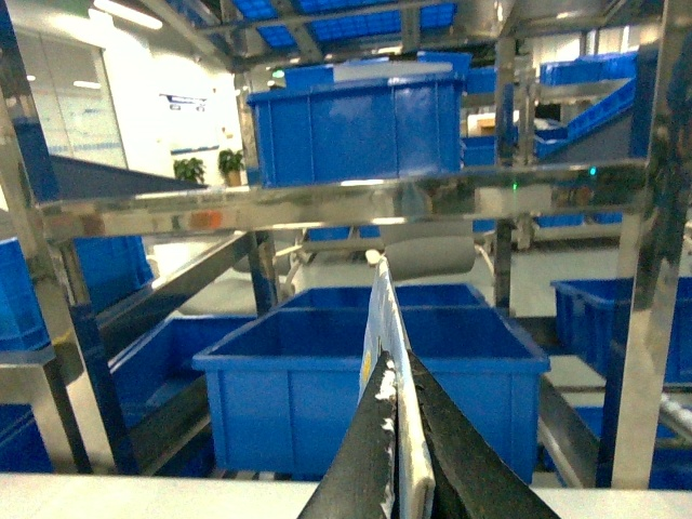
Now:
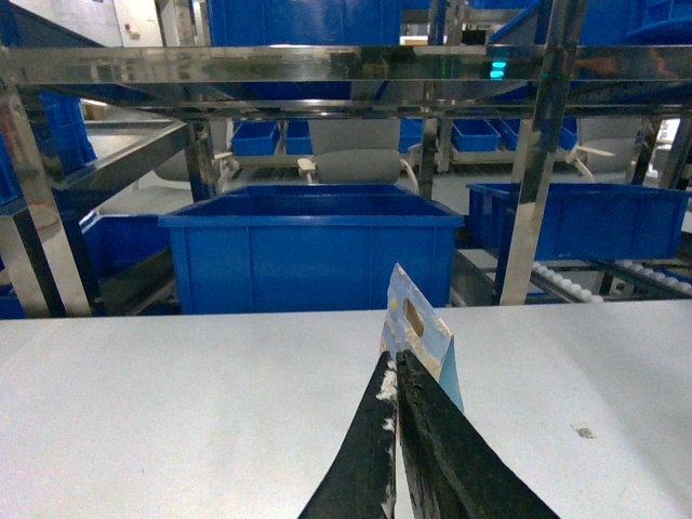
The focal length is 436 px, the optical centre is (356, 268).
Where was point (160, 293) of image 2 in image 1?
[205, 423]
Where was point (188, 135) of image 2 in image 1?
[250, 243]
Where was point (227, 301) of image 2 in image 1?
[265, 452]
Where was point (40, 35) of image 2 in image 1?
[86, 182]
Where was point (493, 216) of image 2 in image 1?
[588, 321]
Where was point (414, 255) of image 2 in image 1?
[487, 404]
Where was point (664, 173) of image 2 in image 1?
out of view
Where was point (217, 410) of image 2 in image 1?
out of view
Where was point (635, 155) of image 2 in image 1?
out of view
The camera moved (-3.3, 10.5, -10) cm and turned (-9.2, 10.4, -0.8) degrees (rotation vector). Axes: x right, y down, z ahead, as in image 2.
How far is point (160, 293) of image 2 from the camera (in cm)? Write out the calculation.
Same point in image 1: (205, 423)
Lens distortion: small
Without the rotation = (205, 423) rotated by (9.2, -10.4, 0.8) degrees = (117, 354)
Disparity in y = 354 − 293 = 61 px
Pixels from centre = 354 − 268 = 86 px
Depth = (focal length × move down − pixels from centre × move ahead) / disparity = (436 × 10.5 − 86 × (-10)) / 61 = (4578 − (-860)) / 61 = 5438 / 61 = 89.1 cm
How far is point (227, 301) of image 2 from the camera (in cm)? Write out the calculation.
Same point in image 1: (265, 452)
Lens distortion: small
Without the rotation = (265, 452) rotated by (9.2, -10.4, 0.8) degrees = (183, 380)
Disparity in y = 380 − 301 = 79 px
Pixels from centre = 380 − 268 = 112 px
Depth = (focal length × move down − pixels from centre × move ahead) / disparity = (436 × 10.5 − 112 × (-10)) / 79 = (4578 − (-1120)) / 79 = 5698 / 79 = 72.1 cm
